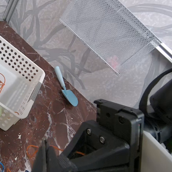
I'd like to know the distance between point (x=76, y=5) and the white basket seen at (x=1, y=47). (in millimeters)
327 millimetres

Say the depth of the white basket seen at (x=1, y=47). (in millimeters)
370 millimetres

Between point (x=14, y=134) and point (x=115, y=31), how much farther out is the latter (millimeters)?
314 millimetres

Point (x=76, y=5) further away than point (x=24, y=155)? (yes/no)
yes

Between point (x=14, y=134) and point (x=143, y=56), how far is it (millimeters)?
590 millimetres

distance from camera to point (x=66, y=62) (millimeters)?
731 millimetres

